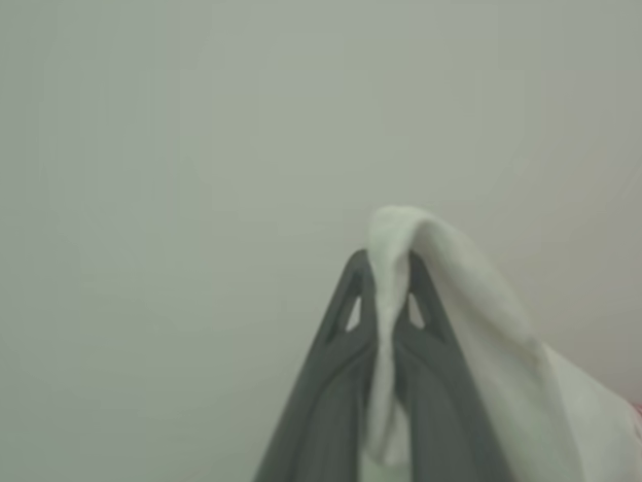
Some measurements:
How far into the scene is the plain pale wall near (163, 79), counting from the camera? Maybe 28.7 cm.
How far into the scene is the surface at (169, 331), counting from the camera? Maybe 32.2 cm.
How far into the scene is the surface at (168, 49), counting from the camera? Maybe 28.3 cm.
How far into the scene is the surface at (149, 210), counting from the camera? Maybe 30.5 cm.
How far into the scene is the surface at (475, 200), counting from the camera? Maybe 28.0 cm.
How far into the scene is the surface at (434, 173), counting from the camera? Maybe 28.0 cm.
